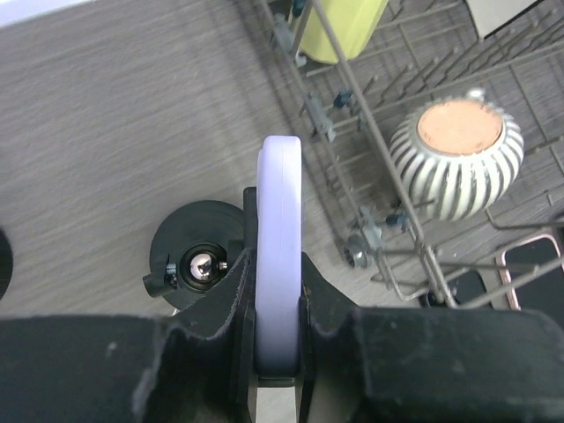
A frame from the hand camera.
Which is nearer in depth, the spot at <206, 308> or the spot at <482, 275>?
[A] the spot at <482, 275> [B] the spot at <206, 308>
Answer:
B
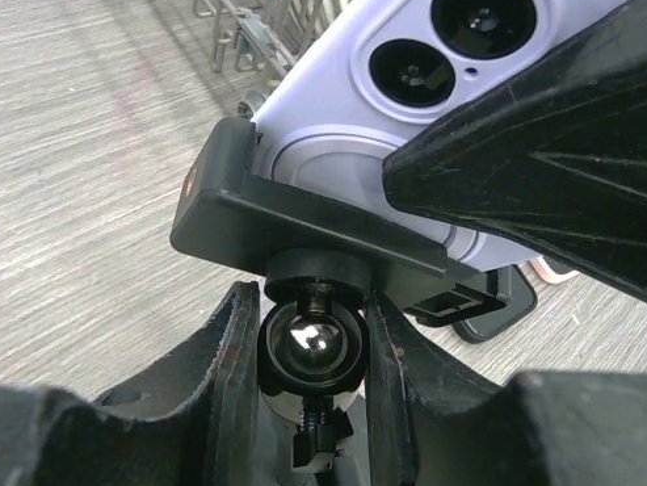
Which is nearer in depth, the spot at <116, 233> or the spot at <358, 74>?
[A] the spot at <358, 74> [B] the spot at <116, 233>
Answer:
A
